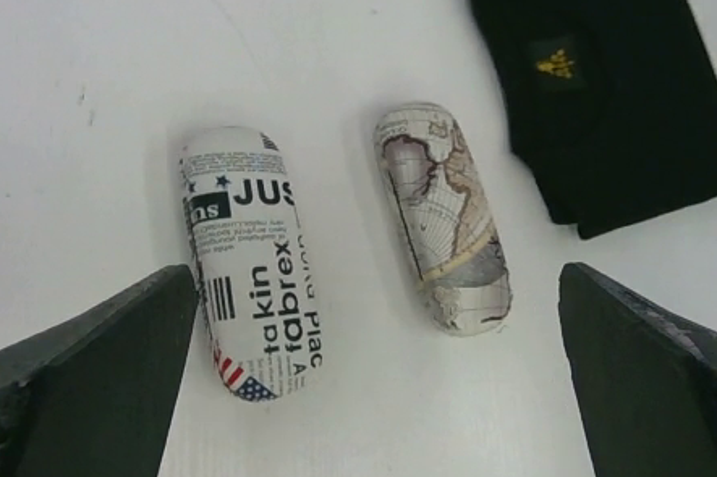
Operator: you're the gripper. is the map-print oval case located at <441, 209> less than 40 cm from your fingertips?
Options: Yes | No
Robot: Yes
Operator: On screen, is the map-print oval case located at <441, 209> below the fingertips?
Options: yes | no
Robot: no
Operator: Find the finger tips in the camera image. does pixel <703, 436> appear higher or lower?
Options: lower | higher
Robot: lower
